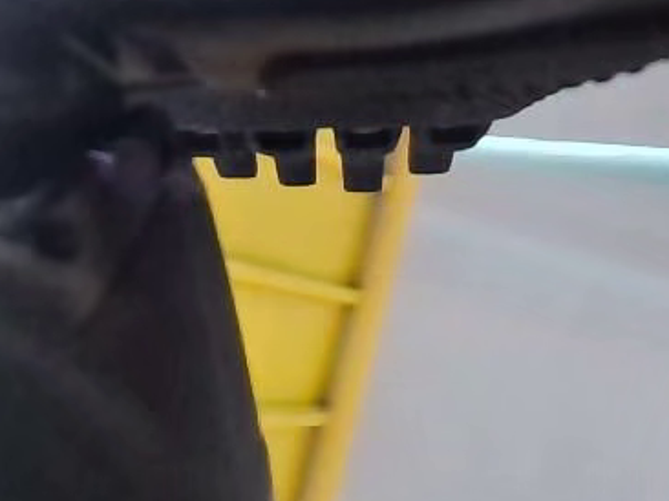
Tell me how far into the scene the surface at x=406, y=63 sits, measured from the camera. 2.3 in
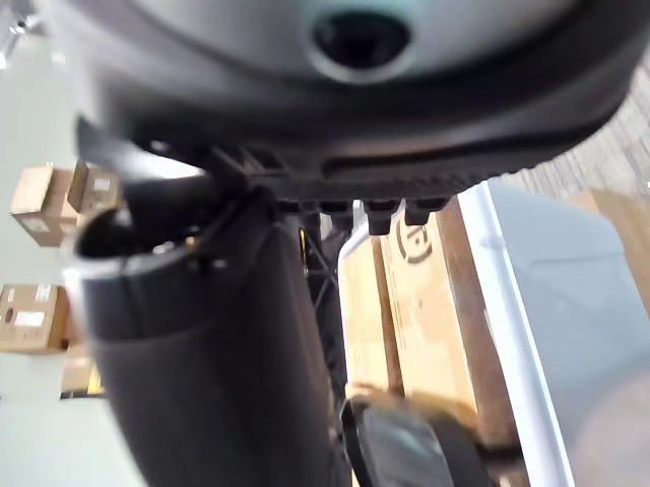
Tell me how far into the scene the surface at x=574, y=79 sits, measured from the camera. 1.9 in
